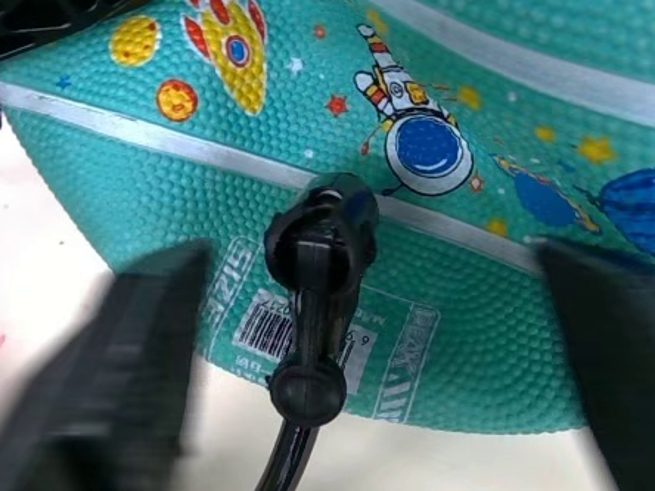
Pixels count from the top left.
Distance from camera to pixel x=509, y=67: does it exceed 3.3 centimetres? yes
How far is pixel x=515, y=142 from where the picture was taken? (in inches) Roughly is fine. 4 inches
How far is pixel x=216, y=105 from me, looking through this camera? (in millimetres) 130 millimetres
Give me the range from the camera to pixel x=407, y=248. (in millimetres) 134 millimetres
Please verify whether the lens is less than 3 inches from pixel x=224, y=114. no
